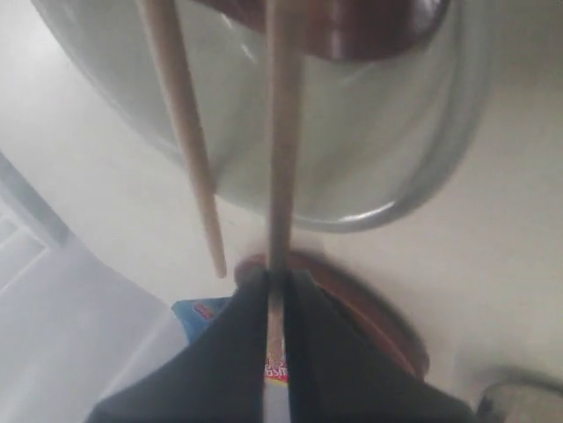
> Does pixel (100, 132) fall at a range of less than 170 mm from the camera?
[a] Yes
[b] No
b
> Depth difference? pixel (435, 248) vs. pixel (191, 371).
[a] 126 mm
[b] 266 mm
a
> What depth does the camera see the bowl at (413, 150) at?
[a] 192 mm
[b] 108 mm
b
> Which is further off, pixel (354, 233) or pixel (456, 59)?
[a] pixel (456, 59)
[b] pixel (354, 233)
b
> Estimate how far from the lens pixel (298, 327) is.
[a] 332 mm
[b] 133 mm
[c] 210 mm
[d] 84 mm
d
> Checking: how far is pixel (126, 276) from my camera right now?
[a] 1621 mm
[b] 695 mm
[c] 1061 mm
b
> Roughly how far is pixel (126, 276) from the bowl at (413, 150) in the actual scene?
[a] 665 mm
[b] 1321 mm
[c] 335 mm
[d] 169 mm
a
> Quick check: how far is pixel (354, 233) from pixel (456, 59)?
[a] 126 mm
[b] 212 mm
a
